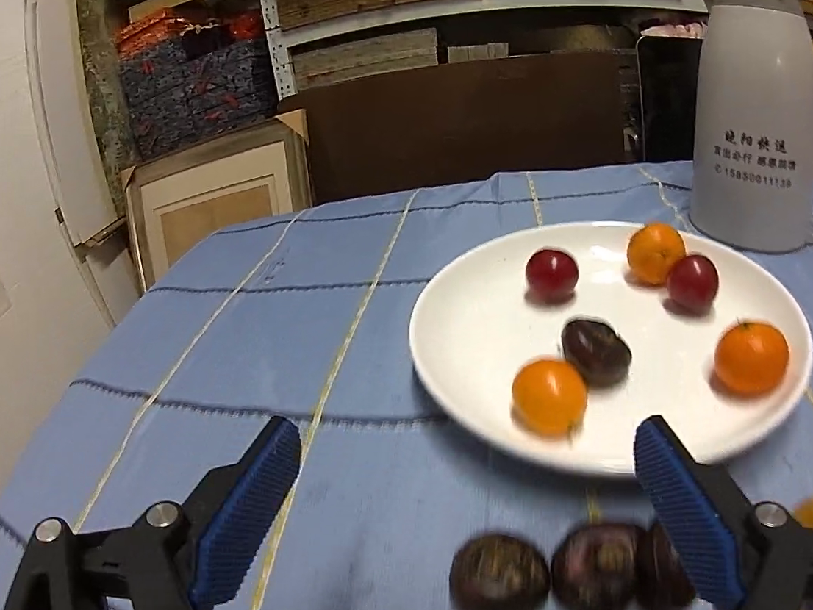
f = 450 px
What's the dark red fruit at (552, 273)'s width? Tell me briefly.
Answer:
Probably around 1.5 inches.
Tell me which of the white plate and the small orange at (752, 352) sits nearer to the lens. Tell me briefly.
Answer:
the small orange
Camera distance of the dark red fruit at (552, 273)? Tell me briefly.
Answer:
12.4 inches, roughly.
